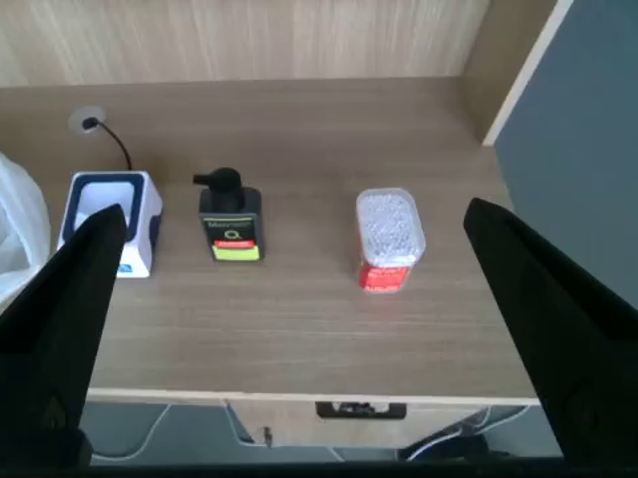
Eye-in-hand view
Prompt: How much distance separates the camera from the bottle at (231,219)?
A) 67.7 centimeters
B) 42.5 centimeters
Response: B

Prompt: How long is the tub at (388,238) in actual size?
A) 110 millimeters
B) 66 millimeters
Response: A

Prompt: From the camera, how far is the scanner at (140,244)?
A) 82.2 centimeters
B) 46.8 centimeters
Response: B

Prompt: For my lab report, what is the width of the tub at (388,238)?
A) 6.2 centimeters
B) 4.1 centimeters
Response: A

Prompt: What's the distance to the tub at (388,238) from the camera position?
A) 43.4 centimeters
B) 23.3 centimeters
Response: A

